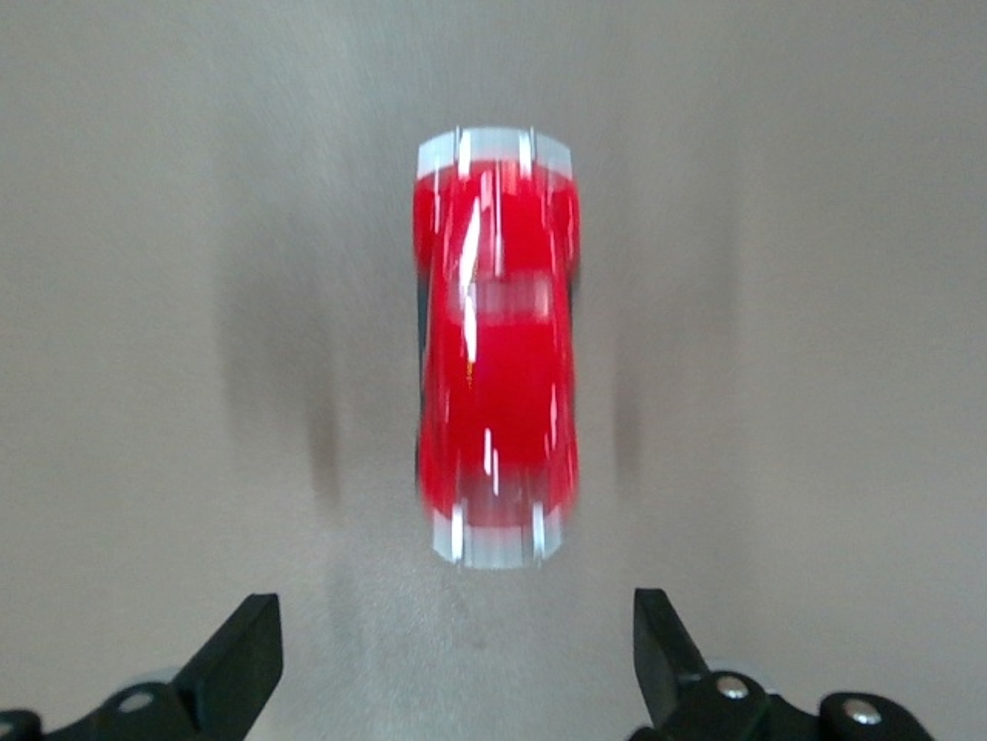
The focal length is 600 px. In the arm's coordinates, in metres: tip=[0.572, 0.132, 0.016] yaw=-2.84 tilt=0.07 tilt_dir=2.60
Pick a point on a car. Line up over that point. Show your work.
Car: pixel (495, 209)
Where the gripper would land: (462, 564)
Gap right in the picture ≈ 0.011 m
Gap up in the picture ≈ 0.104 m
Picture right, in the arm's axes = (cos(yaw), sin(yaw)) = (cos(-2.84), sin(-2.84)) = (-0.955, -0.297)
Picture up, in the arm's axes = (-sin(yaw), cos(yaw)) = (0.297, -0.955)
Move = gap right × picture right + gap up × picture up = 0.011 × (-0.955, -0.297) + 0.104 × (0.297, -0.955) = (0.020, -0.103) m
Goal = tip + move = (0.572, 0.132) + (0.020, -0.103) = (0.592, 0.029) m
Distance to move = √(0.020² + (-0.103)²) = 0.105 m
Lined up before moving (within 0.02 m)? 0.105 ≥ 0.02, so no
